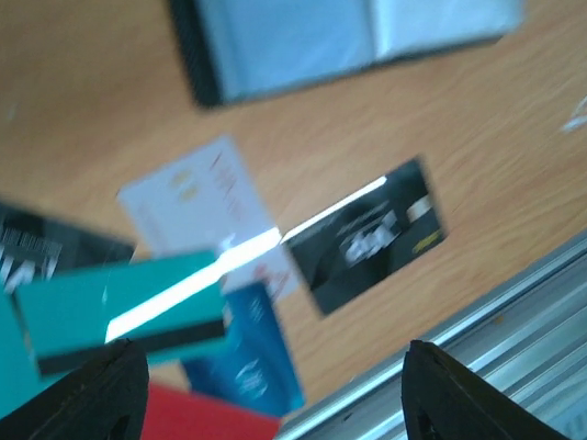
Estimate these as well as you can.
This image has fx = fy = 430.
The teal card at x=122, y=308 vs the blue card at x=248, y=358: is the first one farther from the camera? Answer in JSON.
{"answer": false}
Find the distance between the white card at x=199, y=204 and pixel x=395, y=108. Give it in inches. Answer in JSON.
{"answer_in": 4.2}
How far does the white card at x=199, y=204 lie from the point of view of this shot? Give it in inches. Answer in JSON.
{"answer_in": 7.5}
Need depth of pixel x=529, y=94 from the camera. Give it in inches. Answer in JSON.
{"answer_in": 9.4}
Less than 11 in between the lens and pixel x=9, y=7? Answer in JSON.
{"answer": true}
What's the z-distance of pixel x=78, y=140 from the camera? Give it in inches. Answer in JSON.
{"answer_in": 6.5}
